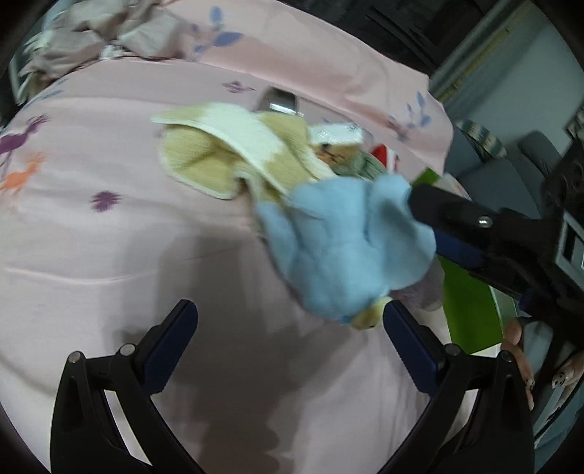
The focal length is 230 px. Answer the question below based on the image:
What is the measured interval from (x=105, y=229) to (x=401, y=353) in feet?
0.635

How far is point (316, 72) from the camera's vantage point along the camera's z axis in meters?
0.424

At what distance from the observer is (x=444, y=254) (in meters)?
0.143

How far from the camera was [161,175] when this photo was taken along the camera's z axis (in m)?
0.162

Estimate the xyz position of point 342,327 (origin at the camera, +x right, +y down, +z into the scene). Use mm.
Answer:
(40, 70, 165)

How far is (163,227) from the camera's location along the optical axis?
141 millimetres

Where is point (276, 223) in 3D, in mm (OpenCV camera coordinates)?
(-10, -10, 146)

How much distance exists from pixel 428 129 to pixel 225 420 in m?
0.801

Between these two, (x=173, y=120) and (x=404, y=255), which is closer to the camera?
(x=404, y=255)

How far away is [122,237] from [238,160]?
0.109 m

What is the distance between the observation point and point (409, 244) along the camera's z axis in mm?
116

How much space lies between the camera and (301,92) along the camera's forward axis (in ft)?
1.389

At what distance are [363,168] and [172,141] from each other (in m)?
0.199

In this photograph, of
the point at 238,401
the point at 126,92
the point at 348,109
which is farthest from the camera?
the point at 348,109

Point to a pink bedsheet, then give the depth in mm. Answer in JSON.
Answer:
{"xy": [120, 226], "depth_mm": 124}

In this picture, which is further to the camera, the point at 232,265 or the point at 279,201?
the point at 279,201

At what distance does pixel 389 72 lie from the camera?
18.38 inches

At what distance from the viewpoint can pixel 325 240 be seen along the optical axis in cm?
12.8
